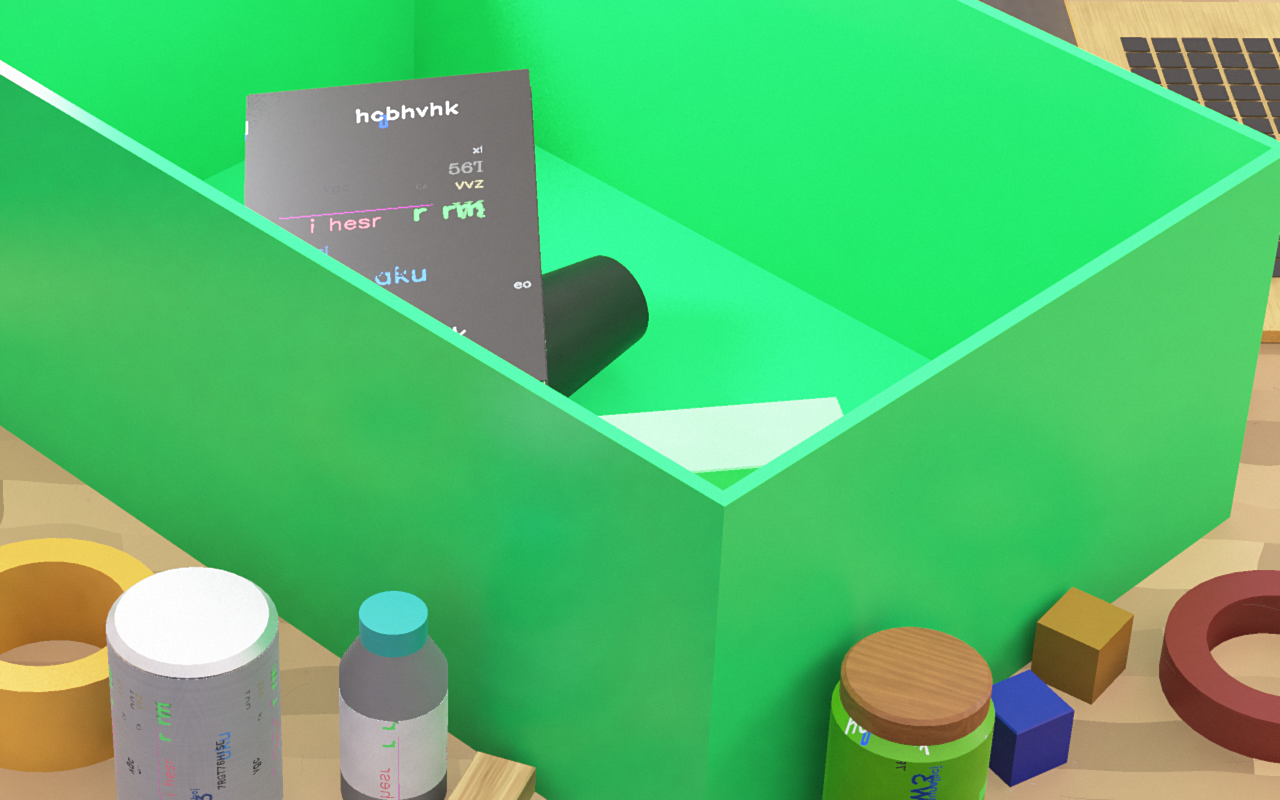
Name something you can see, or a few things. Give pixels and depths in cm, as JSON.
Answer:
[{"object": "bottle", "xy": [393, 705], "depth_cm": 152.7}, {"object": "jar", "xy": [910, 719], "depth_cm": 148.1}]

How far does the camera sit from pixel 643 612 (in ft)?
4.839

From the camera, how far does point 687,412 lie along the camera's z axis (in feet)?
5.570

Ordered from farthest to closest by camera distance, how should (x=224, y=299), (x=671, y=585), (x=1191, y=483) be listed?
(x=1191, y=483)
(x=224, y=299)
(x=671, y=585)

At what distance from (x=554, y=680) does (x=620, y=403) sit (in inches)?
12.41

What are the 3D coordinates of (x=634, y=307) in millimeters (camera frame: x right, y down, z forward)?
(-3, -48, 1819)

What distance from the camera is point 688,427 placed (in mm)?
1688

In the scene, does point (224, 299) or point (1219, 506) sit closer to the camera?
point (224, 299)

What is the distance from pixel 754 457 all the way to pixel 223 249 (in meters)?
0.275

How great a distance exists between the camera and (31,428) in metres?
1.778

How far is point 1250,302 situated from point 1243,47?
494 mm

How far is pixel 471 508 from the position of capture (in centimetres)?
153.2

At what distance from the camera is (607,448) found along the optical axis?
1445 mm

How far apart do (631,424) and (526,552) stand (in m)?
0.185

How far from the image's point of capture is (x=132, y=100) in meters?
1.920

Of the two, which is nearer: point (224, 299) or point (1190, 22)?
point (224, 299)

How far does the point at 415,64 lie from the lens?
2085mm

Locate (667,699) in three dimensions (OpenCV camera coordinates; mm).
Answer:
(12, 128, 1489)
